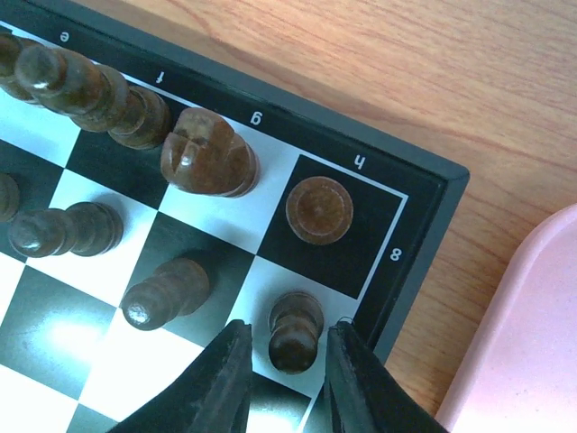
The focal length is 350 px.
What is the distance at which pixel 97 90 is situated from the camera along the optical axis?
0.231 feet

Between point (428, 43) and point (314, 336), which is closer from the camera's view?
point (314, 336)

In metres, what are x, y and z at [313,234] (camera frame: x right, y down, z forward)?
(0.005, 0.004, 0.070)

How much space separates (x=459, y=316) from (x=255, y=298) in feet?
0.219

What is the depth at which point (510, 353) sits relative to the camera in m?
0.111

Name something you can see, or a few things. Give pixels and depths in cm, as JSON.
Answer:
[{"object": "dark pawn", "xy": [295, 329], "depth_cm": 8.0}, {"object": "dark rook", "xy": [319, 209], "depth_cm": 7.0}]

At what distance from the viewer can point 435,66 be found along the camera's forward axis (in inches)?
4.48

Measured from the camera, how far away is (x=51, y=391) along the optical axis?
0.106 meters

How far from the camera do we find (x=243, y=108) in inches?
3.97

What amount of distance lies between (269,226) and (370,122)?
0.049 metres

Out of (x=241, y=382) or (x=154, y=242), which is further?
(x=154, y=242)

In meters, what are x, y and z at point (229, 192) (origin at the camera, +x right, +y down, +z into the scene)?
(-0.014, -0.005, 0.083)

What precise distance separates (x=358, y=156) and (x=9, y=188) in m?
0.102

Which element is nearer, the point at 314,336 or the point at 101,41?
the point at 314,336

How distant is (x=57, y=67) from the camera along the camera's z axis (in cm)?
6.2

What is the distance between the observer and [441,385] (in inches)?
4.52

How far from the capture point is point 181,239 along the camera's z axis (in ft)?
0.337

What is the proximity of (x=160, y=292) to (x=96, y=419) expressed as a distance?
58 millimetres
